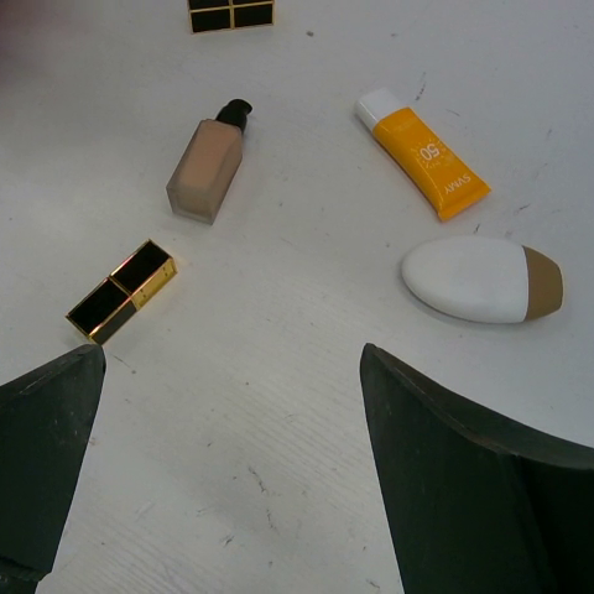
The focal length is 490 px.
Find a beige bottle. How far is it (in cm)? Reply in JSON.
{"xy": [203, 176], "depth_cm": 33.1}
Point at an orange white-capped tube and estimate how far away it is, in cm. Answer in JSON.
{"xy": [442, 176], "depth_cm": 34.6}
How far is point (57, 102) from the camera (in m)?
0.40
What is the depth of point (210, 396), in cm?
30.3
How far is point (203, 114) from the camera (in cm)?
39.0
